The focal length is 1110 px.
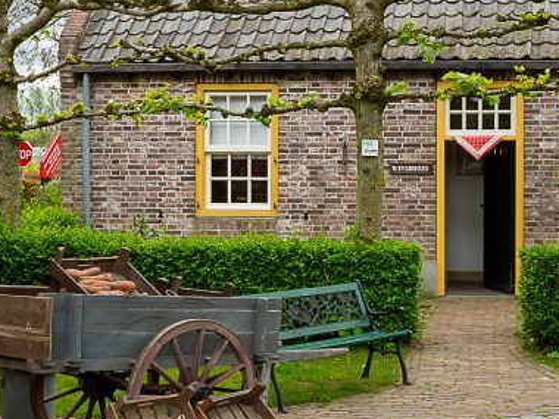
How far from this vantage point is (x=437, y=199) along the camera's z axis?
15222 millimetres

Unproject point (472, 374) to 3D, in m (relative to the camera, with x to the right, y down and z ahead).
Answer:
(1.73, 1.47, 9.86)

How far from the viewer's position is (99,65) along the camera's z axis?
51.4 feet

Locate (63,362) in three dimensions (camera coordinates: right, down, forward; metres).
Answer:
(-1.16, 0.83, 6.24)

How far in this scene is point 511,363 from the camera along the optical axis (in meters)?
10.3

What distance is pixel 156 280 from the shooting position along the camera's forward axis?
11035 mm

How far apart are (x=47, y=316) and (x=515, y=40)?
10016 millimetres

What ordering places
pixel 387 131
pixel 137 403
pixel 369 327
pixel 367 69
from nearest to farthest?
pixel 137 403 → pixel 369 327 → pixel 367 69 → pixel 387 131

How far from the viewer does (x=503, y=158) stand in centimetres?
1596

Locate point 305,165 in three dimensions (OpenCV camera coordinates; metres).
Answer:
(0.37, -0.62, 15.54)

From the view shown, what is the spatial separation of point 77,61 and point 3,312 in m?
7.65

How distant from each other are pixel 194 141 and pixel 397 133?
2875 millimetres

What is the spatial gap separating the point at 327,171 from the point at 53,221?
3.68 m

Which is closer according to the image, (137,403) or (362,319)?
(137,403)

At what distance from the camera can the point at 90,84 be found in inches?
634

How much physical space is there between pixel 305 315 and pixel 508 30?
4188 millimetres

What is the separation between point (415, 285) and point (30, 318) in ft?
17.4

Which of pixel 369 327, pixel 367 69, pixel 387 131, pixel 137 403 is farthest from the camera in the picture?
pixel 387 131

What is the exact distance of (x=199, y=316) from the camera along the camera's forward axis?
6541mm

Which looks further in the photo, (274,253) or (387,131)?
(387,131)

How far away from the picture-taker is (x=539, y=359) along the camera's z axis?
34.4 ft

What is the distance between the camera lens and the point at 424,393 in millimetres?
9105

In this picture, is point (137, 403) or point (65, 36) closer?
point (137, 403)
